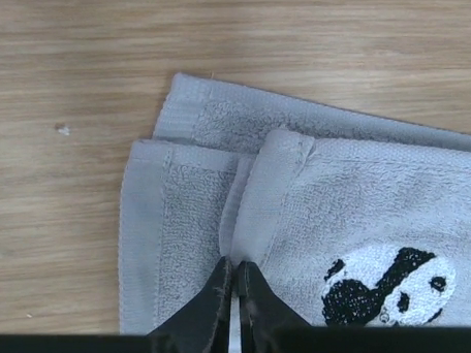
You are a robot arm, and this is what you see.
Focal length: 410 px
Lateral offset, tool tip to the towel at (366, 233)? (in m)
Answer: 0.051 m to the right
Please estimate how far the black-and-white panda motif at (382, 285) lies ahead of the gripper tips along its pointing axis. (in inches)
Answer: 0.2 in
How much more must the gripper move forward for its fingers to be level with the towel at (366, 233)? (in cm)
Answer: 1.8 cm
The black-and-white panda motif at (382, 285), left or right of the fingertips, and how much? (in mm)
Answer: 60 mm to the right
